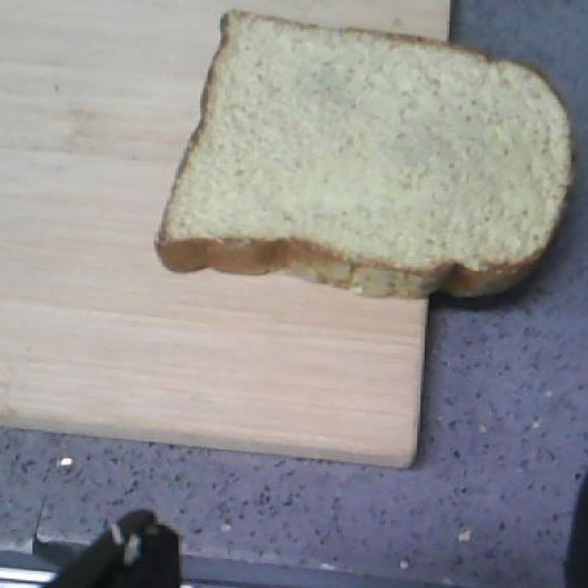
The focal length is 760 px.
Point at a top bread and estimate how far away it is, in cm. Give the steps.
Pixel: (370, 162)
Endpoints: (192, 138), (565, 193)
Size in pixels = sqrt((565 - 192)^2 + (193 - 138)^2) = 377 px
True size ≈ 13.8 cm
Depth = focal length * true size / size in pixels = 760 * 13.8 / 377 = 27.8 cm
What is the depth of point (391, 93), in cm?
29.4
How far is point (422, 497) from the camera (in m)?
0.259
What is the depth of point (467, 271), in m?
0.261
